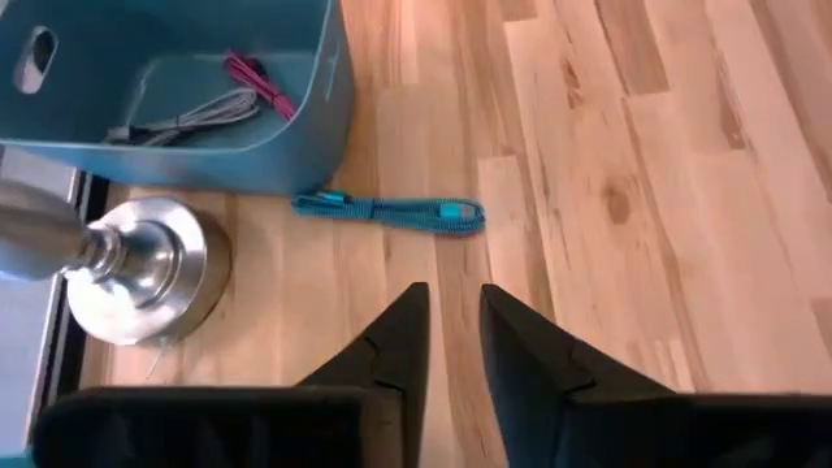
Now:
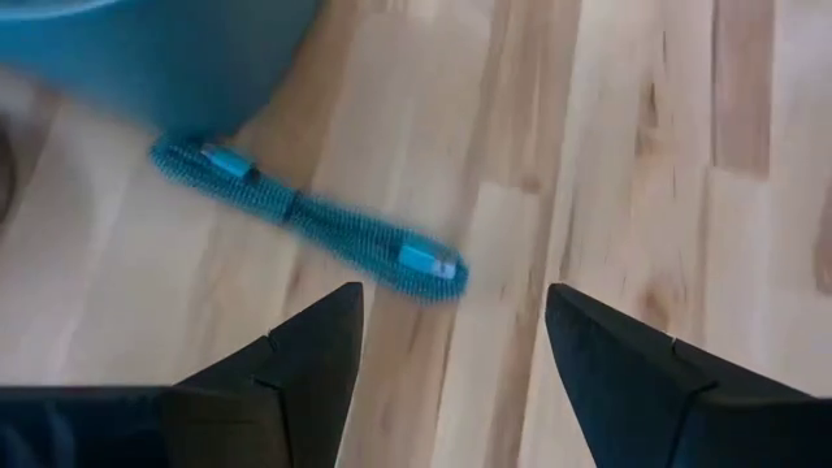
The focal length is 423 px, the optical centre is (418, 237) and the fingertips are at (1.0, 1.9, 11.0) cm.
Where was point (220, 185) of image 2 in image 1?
[332, 210]
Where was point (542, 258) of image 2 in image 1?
[530, 189]
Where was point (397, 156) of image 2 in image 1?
[422, 162]
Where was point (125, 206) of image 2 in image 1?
[285, 240]
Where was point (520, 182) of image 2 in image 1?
[501, 151]
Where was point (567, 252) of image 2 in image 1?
[545, 180]
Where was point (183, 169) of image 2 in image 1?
[311, 208]
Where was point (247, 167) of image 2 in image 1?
[343, 195]
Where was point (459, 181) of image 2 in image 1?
[463, 164]
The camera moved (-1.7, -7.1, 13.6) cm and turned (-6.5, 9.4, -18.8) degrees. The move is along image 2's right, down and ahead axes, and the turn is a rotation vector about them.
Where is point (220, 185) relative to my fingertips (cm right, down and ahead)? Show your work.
In image 1: (332, 210)
Lens distortion: small
Without the rotation = (332, 210) rotated by (6.5, -9.4, 18.8) degrees = (278, 120)
Parallax in y = 120 − 185 = -65 px
Pixels from centre = 120 − 237 = -117 px
Depth = (focal length × move down − pixels from centre × move ahead) ÷ parallax = (423 × (-7.1) − (-117) × 13.6) ÷ (-65) = (-3003.3 − (-1591.2)) ÷ (-65) = -1412.1 ÷ (-65) = 21.7 cm
Right of the camera = (x − centre x) × depth ÷ focal length = (220 − 418) × 21.7 ÷ 423 = -10.2 cm
Down from the camera = (y − centre y) × depth ÷ focal length = (185 − 237) × 21.7 ÷ 423 = -2.7 cm
From the fingertips = (right, down, depth) − fingertips = (-10.2, -2.7, 21.7) − (1.0, 1.9, 11.0) = (-11.2, -4.6, 10.7) cm
If I closed now, would that point be between the fingertips? no
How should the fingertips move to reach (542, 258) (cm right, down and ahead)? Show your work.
In image 1: (530, 189)
Lens distortion: small
Without the rotation = (530, 189) rotated by (6.5, -9.4, 18.8) degrees = (477, 170)
Parallax in y = 170 − 258 = -88 px
Pixels from centre = 170 − 237 = -67 px
Depth = (focal length × move down − pixels from centre × move ahead) ÷ parallax = (423 × (-7.1) − (-67) × 13.6) ÷ (-88) = (-3003.3 − (-911.2)) ÷ (-88) = -2092.1 ÷ (-88) = 23.8 cm
Right of the camera = (x − centre x) × depth ÷ focal length = (542 − 418) × 23.8 ÷ 423 = 7.0 cm
Down from the camera = (y − centre y) × depth ÷ focal length = (258 − 237) × 23.8 ÷ 423 = 1.2 cm
From the fingertips = (right, down, depth) − fingertips = (7.0, 1.2, 23.8) − (1.0, 1.9, 11.0) = (6.0, -0.7, 12.8) cm
If I closed now, would that point be between the fingertips? no
